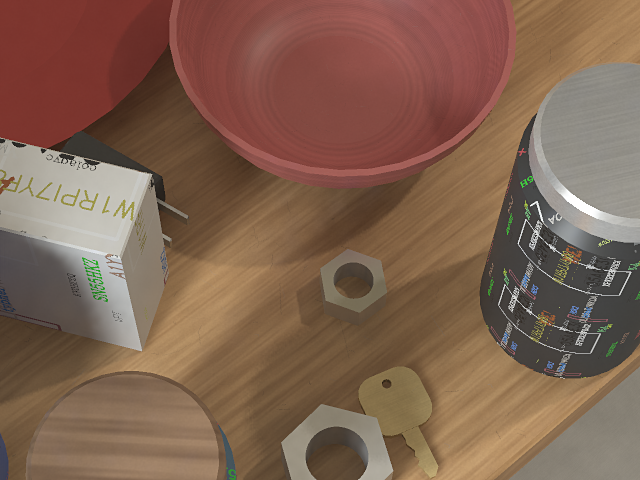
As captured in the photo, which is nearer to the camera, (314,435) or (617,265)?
(617,265)

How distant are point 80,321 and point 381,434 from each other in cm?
13.0

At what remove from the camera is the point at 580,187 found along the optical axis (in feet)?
1.532

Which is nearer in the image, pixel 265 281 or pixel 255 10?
pixel 265 281

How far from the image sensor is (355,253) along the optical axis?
0.590 m

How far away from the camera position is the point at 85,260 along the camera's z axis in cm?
51.5

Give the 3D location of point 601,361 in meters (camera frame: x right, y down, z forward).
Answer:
(0.112, 0.048, 0.561)

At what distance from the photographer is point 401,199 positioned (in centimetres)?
61.8

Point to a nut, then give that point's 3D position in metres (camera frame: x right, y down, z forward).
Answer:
(358, 269), at (0.016, 0.012, 0.593)

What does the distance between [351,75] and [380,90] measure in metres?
0.015

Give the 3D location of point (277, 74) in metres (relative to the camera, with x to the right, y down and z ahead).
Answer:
(-0.019, -0.075, 0.641)

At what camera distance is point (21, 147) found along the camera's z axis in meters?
0.526

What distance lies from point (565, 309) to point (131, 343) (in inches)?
6.98

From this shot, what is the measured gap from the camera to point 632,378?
1527mm

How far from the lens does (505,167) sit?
0.626 metres

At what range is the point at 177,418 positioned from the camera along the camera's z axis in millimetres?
450

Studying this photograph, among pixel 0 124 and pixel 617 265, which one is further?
pixel 0 124

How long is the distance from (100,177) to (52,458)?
120mm
